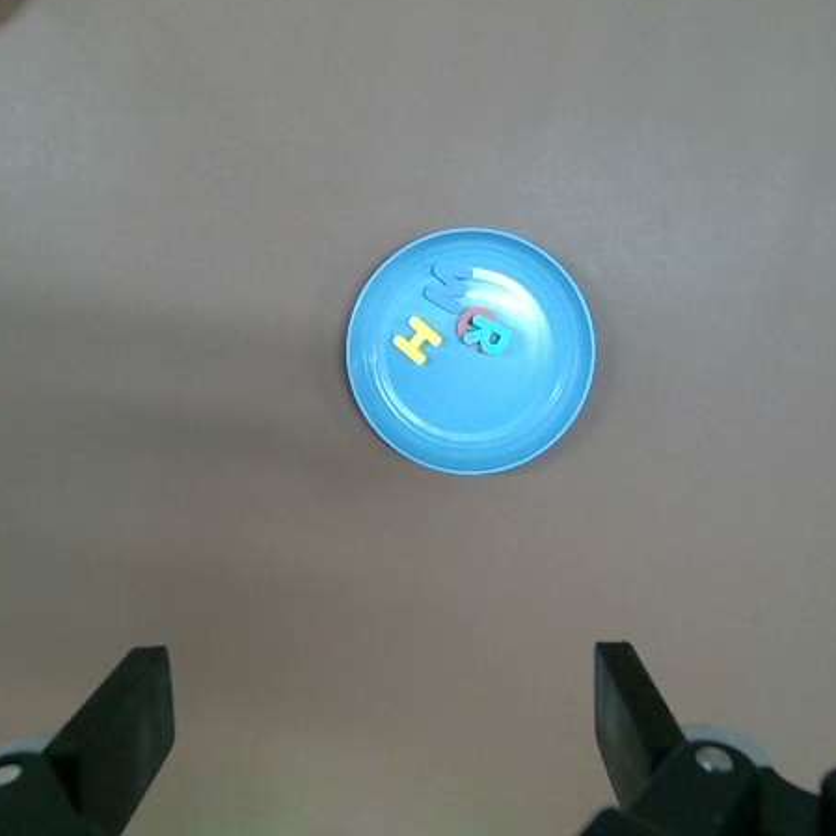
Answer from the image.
For the blue plate @ [471, 356], the width is 19.7 centimeters.
The camera is separated from the blue plate @ [471, 356] by 59.0 centimeters.
